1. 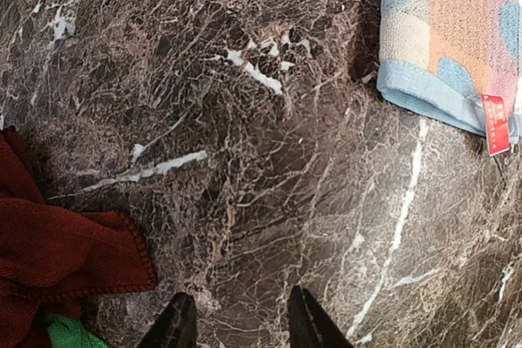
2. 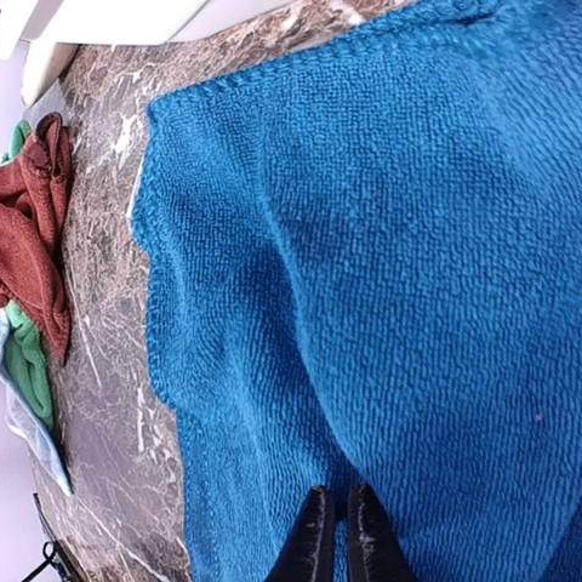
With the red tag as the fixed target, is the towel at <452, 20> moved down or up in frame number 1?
down
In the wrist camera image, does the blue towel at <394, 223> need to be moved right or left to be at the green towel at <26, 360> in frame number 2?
left
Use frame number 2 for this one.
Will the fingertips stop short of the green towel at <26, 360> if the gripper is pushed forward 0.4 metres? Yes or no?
no
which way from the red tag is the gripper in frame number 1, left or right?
left
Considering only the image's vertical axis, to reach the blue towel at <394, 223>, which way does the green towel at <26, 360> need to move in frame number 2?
up
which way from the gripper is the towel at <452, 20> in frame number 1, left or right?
right
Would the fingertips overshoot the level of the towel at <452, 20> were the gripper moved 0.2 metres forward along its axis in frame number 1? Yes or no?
yes
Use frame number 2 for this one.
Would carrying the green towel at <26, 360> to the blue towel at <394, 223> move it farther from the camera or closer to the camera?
closer
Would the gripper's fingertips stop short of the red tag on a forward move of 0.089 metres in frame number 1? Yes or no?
no
